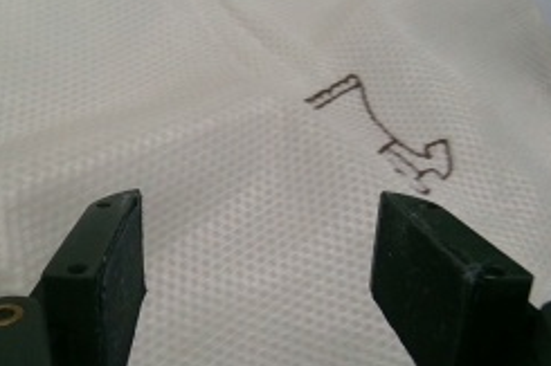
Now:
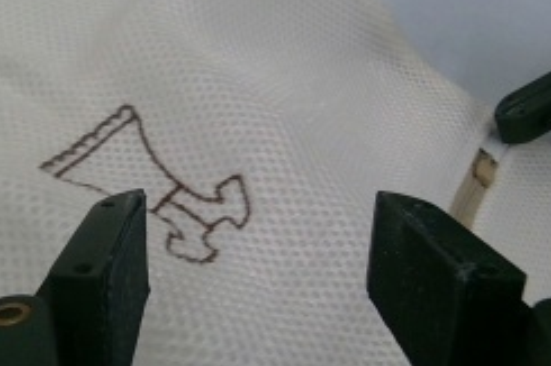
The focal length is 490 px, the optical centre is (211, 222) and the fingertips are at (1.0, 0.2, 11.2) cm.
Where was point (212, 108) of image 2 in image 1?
[424, 87]
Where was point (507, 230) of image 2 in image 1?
out of view
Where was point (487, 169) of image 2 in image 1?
out of view
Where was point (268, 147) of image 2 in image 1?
[470, 122]
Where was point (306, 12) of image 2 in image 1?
[486, 33]
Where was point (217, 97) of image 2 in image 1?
[427, 79]
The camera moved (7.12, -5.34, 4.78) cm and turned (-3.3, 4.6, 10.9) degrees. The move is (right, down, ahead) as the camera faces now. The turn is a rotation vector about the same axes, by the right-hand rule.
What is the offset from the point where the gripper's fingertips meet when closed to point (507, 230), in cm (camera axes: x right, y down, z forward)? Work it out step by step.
In image 1: out of view, so can't triangulate
Estimated depth ≈ 25.1 cm
Right of the camera = (x - centre x) * depth / focal length = (507 - 211) * 25.1 / 490 = 15.2 cm
Down from the camera = (y - centre y) * depth / focal length = (230 - 222) * 25.1 / 490 = 0.4 cm
Offset = (right, down, depth) - fingertips = (15.2, 0.4, 25.1) - (1.0, 0.2, 11.2) = (14.2, 0.2, 13.9) cm
Would the fingertips close on that exact spot? no
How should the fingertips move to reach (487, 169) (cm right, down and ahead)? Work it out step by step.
In image 1: out of view, so can't triangulate
Estimated depth ≈ 26.6 cm
Right of the camera = (x - centre x) * depth / focal length = (487 - 211) * 26.6 / 490 = 15.0 cm
Down from the camera = (y - centre y) * depth / focal length = (169 - 222) * 26.6 / 490 = -2.9 cm
Offset = (right, down, depth) - fingertips = (15.0, -2.9, 26.6) - (1.0, 0.2, 11.2) = (14.0, -3.1, 15.4) cm
Would the fingertips close on that exact spot? no
